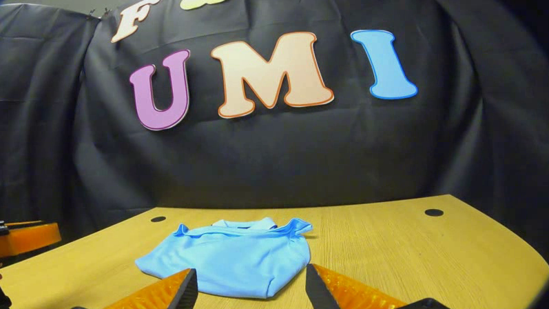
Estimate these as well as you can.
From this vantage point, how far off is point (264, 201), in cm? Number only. 70.5
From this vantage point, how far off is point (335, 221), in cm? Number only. 52.6
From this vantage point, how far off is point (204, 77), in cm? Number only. 68.9
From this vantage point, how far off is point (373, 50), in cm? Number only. 60.3
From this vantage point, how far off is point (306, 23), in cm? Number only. 65.1
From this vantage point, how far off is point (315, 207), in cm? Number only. 64.9
